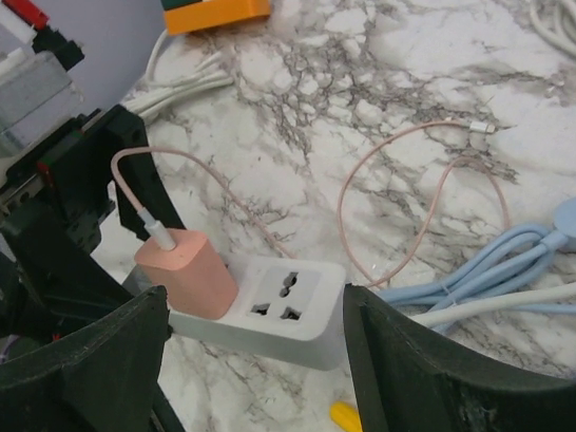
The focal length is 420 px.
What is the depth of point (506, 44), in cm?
39.9
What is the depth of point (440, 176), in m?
0.38
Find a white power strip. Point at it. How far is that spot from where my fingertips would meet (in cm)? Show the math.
Where the fingertips would meet: at (257, 296), depth: about 14.9 cm
White power strip: at (285, 315), depth: about 21.5 cm
Forward = object depth - fingertip depth = 21.5 - 14.9 = 6.6 cm
Right of the fingertips: about 1.2 cm
Down from the fingertips: about 1.9 cm
Distance = sqrt(forward^2 + right^2 + down^2) = sqrt(6.6^2 + 1.2^2 + 1.9^2) = 7.0 cm
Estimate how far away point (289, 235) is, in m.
0.43
